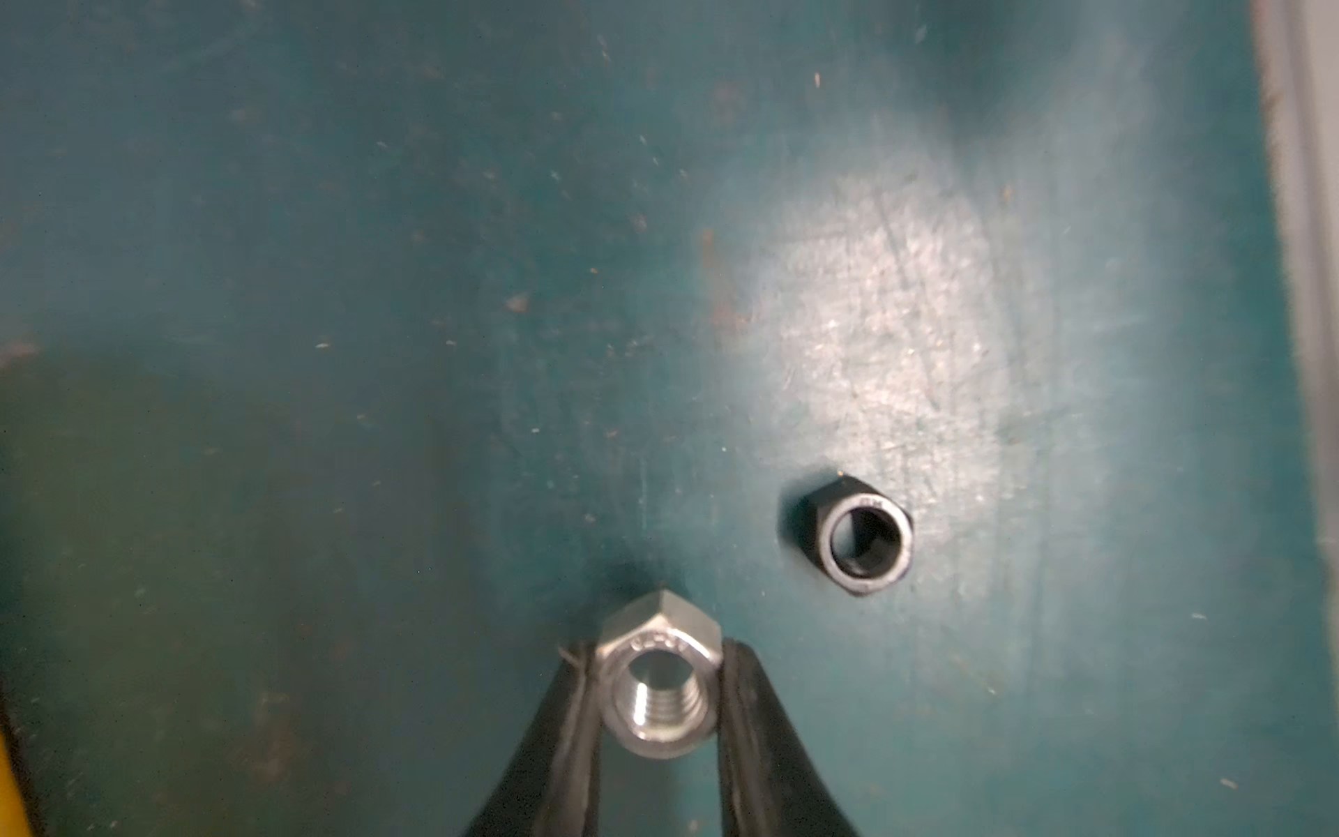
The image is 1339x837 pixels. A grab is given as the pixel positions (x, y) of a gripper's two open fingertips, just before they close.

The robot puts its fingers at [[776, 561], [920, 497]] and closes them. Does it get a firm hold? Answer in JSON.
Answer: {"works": true}

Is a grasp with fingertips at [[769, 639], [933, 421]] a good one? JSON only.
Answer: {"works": true}

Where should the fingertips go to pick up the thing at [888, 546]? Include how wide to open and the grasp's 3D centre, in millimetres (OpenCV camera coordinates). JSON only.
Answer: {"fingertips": [[789, 607], [907, 451]], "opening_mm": 43, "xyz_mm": [43, 27, 107]}

